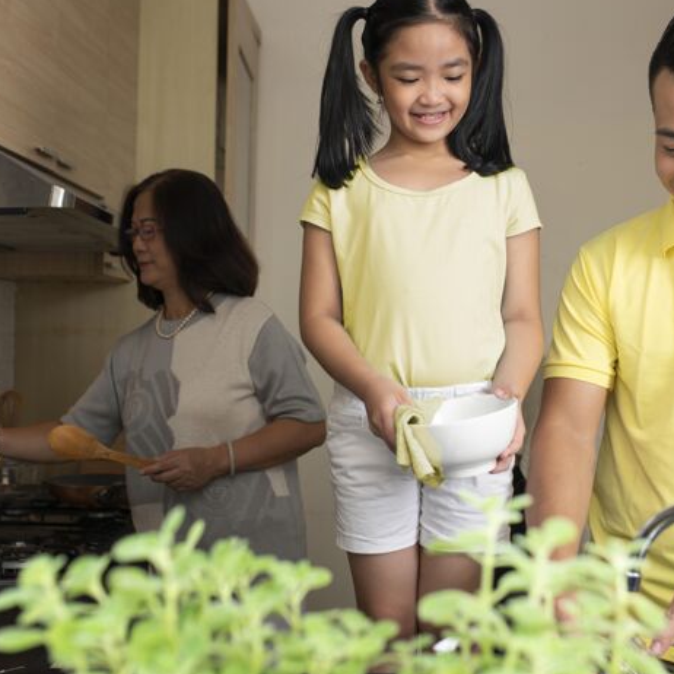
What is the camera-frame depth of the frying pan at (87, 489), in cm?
275.6
